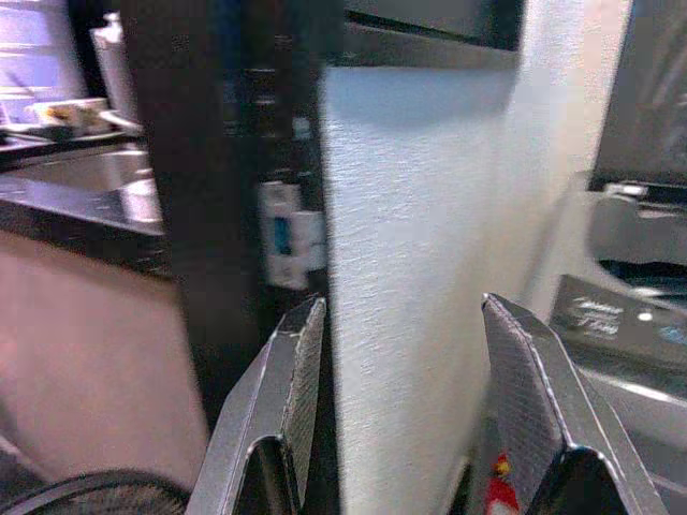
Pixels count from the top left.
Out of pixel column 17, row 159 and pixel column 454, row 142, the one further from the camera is pixel column 17, row 159.
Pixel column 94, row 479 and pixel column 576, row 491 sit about 573mm from each other.
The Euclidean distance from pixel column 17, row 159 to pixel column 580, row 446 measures 1101mm.
